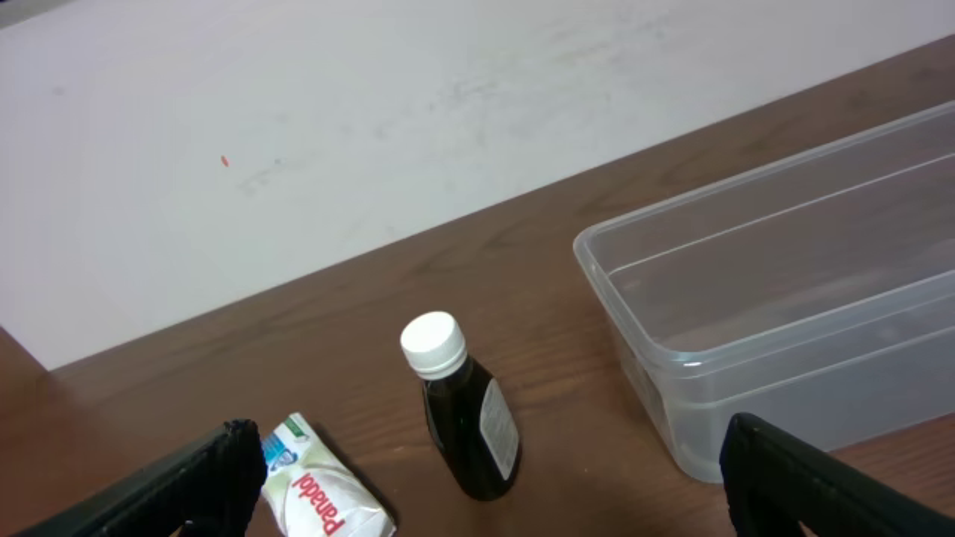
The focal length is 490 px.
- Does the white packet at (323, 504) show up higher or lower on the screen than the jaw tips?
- lower
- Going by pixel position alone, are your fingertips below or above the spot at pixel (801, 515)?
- above
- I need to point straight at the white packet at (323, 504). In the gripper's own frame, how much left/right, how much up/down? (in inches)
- 3.5 inches left, 6.6 inches down
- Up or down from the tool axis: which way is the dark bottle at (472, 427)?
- down
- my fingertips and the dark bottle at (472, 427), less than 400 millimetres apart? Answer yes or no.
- yes
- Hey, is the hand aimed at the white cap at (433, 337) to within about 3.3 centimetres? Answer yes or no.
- no
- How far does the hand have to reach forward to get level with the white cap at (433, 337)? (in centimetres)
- 12.7 centimetres
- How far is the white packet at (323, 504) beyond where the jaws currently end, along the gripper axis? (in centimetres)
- 11.6 centimetres
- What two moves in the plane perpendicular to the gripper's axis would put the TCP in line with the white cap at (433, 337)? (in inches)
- 0.9 inches left, 2.4 inches down
